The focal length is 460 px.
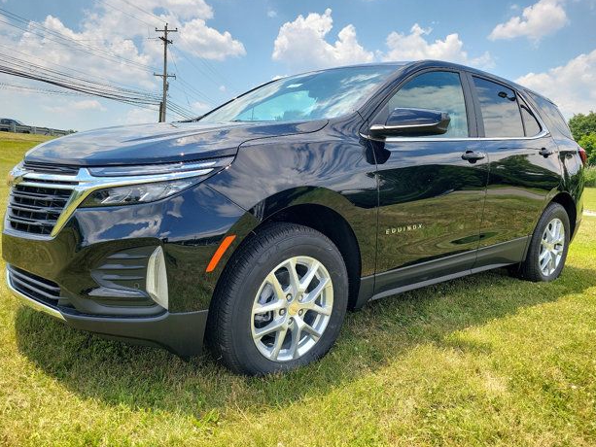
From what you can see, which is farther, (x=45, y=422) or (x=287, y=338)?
(x=287, y=338)

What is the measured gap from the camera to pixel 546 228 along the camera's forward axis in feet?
14.1

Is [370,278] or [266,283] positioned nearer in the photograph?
[266,283]

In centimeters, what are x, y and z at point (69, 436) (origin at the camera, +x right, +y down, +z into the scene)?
(-89, 84, 181)

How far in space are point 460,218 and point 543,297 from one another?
1.37 m

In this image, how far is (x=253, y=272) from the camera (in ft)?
7.22

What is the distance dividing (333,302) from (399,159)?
3.10ft

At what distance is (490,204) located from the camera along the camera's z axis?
3.45 meters

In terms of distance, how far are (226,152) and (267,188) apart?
0.26 metres

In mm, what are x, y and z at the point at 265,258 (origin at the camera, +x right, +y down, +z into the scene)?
(-156, 172, 2240)

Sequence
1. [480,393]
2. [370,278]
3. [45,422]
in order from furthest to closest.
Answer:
[370,278], [480,393], [45,422]

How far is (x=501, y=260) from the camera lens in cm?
387

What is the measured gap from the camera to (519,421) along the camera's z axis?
2094mm

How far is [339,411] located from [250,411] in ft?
1.32

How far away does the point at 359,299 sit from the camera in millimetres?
2787

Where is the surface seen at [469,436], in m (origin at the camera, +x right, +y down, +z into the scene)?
(0.72, 0.90, 1.96)

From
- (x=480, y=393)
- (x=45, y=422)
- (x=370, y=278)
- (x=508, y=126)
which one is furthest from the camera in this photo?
(x=508, y=126)

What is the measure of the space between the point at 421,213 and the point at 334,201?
2.43ft

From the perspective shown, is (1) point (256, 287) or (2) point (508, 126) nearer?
(1) point (256, 287)

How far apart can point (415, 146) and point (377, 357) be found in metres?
1.31

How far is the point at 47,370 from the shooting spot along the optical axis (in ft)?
7.54

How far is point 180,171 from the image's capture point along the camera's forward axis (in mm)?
2041

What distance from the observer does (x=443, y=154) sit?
3093 mm
